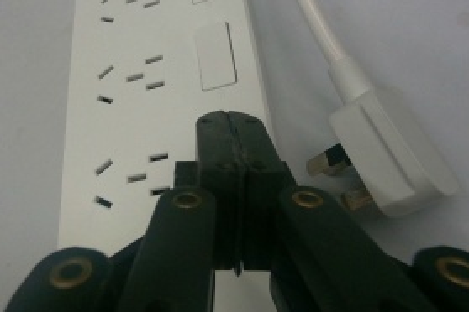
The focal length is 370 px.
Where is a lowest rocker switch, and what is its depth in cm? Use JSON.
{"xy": [216, 54], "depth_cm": 14.5}
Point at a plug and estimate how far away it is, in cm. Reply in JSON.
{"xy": [390, 160], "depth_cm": 10.0}
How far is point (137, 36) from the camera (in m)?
0.163
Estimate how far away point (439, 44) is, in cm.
14.2
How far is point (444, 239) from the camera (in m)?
0.118
